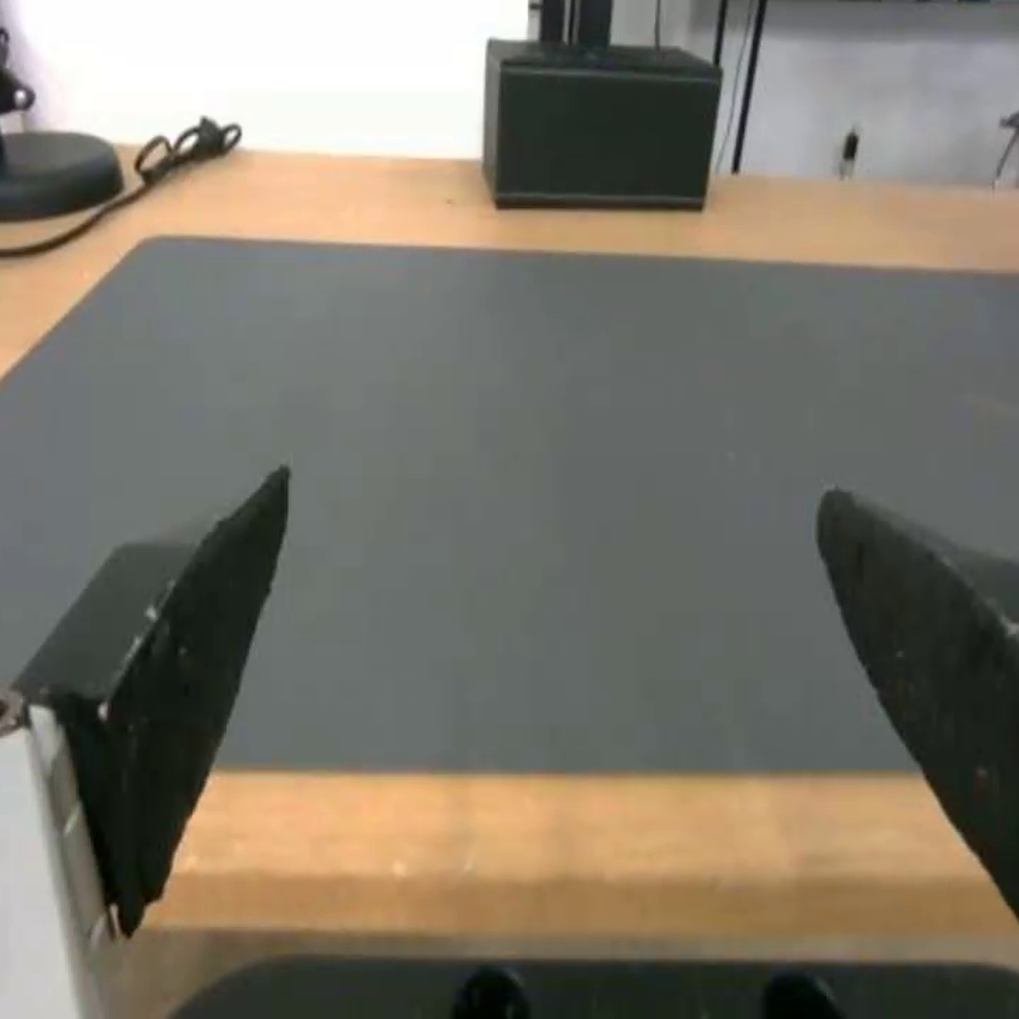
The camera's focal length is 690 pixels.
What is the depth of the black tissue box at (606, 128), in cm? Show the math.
Physical span ~ 20.6 cm
Edges: (485, 123), (714, 134)
Span in the image = sqrt((714 - 485)**2 + (134 - 123)**2) = 229 px
Depth = focal length * physical span / span in the image = 690 * 20.6 / 229 = 62.1 cm
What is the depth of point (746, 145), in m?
2.895
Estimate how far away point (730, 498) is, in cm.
33.0
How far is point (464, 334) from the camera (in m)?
0.439
